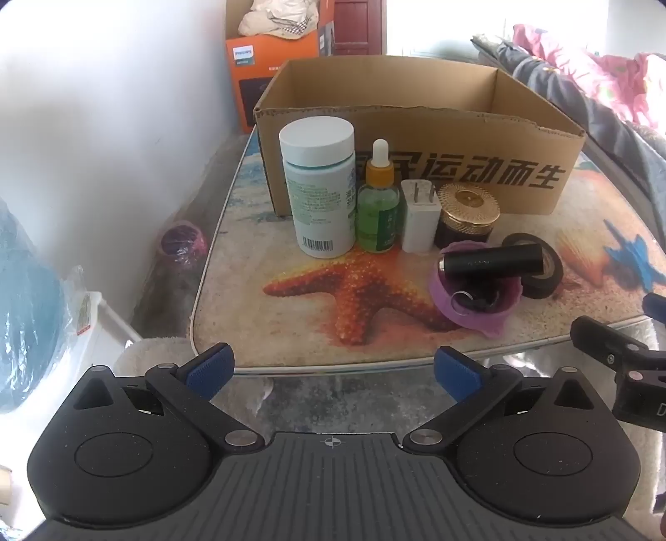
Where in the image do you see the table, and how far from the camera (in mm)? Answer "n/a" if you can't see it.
(233, 291), 241 millimeters
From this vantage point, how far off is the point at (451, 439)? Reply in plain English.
Looking through the camera, the point at (451, 439) is about 57 millimeters away.
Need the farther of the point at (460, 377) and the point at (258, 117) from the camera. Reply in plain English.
As for the point at (460, 377) and the point at (258, 117), the farther away is the point at (258, 117).
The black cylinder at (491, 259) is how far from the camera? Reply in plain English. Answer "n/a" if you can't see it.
The scene depth at the black cylinder at (491, 259) is 195 millimeters.
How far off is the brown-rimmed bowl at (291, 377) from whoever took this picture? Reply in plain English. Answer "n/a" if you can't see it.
n/a
